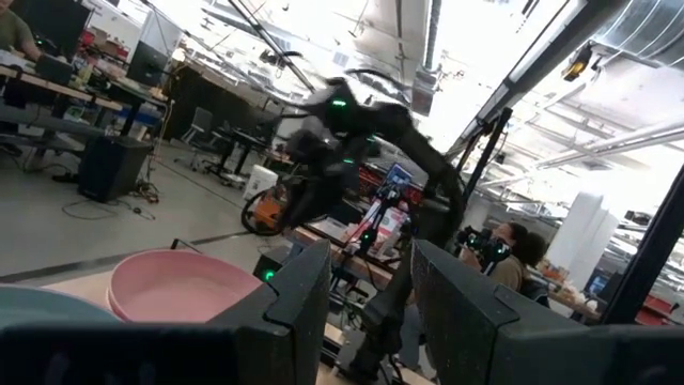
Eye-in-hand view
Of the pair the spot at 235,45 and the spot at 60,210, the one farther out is the spot at 235,45.
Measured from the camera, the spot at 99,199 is 3.2 meters away.
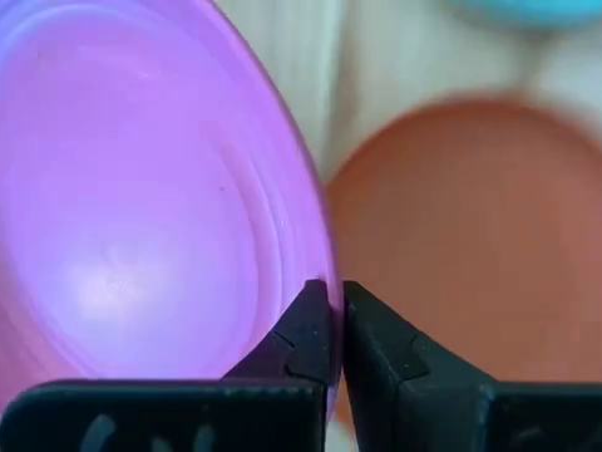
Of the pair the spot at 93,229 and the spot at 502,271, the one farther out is the spot at 502,271.
